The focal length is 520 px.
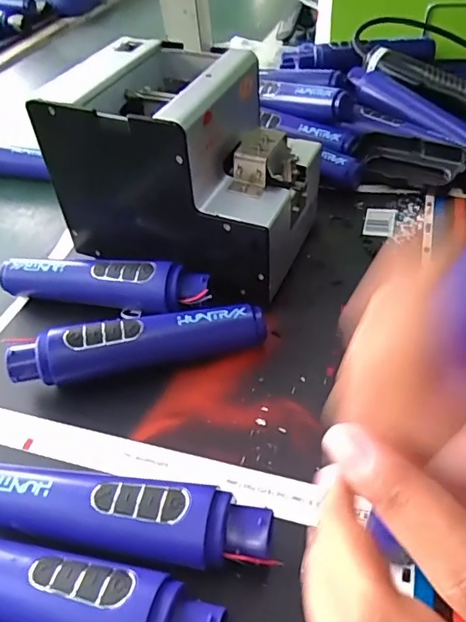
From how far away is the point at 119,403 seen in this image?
0.351 metres

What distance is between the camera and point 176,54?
413 millimetres

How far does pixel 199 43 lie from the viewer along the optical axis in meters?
0.528

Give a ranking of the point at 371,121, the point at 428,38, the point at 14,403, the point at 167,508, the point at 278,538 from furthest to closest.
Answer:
the point at 428,38
the point at 371,121
the point at 14,403
the point at 278,538
the point at 167,508

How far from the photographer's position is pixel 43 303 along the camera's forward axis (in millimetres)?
424

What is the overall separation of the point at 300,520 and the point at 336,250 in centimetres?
23.4

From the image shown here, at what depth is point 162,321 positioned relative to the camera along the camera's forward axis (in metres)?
0.355

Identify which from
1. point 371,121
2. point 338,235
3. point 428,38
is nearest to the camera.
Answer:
point 338,235

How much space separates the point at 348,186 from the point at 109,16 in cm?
74.2

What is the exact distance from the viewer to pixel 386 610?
138 mm

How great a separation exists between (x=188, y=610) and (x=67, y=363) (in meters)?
0.170

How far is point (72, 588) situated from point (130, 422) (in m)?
0.116

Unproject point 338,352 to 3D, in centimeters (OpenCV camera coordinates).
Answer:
(7.6, 3.0, 37.0)

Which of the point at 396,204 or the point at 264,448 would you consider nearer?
the point at 264,448

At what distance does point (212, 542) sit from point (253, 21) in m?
1.889

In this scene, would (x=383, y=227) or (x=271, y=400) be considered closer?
(x=271, y=400)

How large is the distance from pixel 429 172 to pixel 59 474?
42.4 cm

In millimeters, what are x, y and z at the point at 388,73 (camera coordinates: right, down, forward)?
(176, -270, 578)

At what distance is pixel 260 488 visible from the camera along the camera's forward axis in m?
0.302

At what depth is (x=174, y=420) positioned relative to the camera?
33.8 cm

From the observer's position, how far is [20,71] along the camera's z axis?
2.580 feet

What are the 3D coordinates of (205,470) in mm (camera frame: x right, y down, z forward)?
(-17, 96, 313)
